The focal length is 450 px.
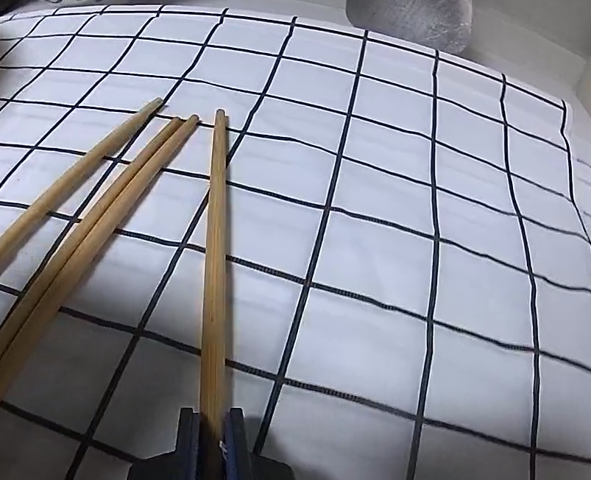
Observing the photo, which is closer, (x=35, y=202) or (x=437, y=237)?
(x=35, y=202)

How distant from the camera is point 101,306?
0.14 m

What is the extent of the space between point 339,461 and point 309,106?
180 millimetres

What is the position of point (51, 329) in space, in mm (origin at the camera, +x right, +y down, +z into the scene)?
(-79, 28, 131)

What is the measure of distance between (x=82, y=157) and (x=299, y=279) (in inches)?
4.51

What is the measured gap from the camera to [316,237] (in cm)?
17.6

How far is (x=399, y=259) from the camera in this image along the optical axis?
175 millimetres

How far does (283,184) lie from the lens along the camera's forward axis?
0.634 feet

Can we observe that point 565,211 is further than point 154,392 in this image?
Yes

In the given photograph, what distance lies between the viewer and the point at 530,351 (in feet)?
0.51

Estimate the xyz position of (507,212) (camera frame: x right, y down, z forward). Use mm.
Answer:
(106, -17, 210)

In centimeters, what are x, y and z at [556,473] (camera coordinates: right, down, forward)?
(9.7, 7.4, 12.5)

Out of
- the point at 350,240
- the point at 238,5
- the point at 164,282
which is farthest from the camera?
the point at 238,5

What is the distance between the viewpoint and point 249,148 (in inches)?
8.15

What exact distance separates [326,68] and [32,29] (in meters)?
0.22

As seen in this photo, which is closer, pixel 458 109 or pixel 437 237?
pixel 437 237

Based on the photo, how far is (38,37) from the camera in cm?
26.9

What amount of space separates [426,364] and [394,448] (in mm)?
33

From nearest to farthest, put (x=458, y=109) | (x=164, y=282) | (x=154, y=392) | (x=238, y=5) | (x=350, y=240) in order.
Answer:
(x=154, y=392), (x=164, y=282), (x=350, y=240), (x=458, y=109), (x=238, y=5)

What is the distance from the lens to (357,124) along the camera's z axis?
234 mm

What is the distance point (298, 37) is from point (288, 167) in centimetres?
12.3

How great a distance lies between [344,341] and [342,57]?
0.623 ft

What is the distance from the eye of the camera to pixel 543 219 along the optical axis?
0.21 metres
